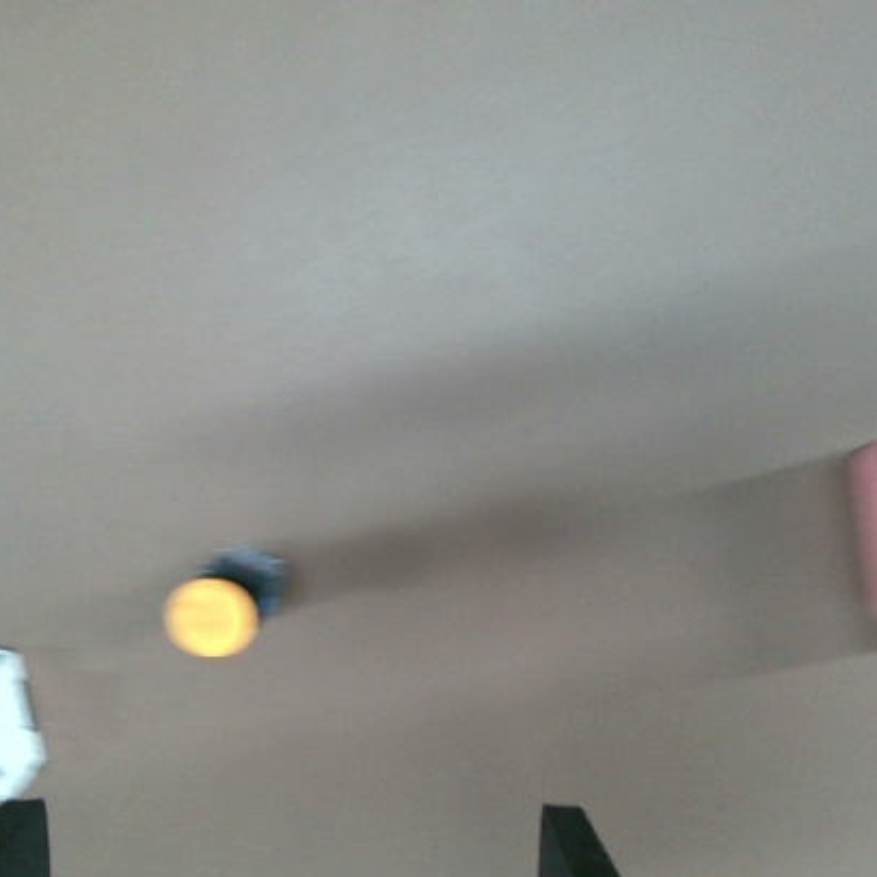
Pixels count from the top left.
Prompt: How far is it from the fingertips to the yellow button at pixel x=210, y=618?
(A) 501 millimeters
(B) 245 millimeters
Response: B

